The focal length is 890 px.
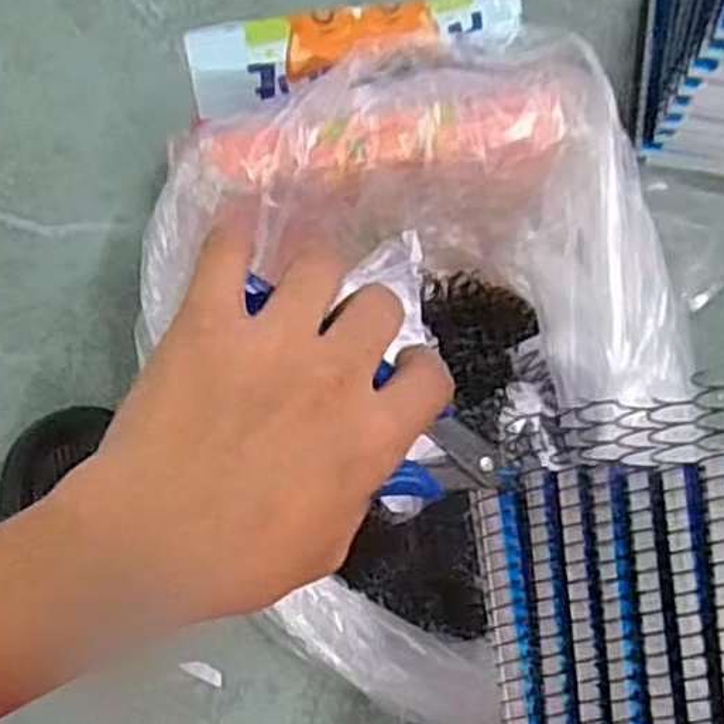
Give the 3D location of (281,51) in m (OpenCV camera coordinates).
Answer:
(-0.039, -0.134, 0.424)

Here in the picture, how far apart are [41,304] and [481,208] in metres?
0.240

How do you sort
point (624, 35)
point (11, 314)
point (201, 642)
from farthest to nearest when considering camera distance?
point (624, 35)
point (11, 314)
point (201, 642)

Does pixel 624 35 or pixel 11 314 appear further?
pixel 624 35

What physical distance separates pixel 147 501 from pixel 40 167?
367 mm

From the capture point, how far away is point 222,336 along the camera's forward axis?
0.249 metres

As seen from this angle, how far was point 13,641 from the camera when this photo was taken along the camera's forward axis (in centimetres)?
20.1

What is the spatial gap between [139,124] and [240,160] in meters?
0.180

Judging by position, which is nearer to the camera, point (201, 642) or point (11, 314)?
point (201, 642)

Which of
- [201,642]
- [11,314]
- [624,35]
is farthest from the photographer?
[624,35]

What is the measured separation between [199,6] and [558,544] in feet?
1.380

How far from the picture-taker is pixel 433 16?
43.2 cm

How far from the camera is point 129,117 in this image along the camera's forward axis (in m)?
0.551

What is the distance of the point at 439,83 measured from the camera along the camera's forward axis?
0.412 meters

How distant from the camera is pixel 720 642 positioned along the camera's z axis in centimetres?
26.5

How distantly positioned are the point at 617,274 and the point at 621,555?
0.503 feet

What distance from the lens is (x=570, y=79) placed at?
15.76 inches

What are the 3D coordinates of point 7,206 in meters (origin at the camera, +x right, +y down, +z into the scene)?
(-0.205, -0.088, 0.514)

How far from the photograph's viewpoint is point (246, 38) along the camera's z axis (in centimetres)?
42.3

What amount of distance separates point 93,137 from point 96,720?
33.7 cm

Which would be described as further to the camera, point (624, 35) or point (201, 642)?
point (624, 35)

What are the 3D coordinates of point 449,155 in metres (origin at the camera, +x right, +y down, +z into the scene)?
(0.033, -0.082, 0.400)

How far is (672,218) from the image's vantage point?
0.474 meters
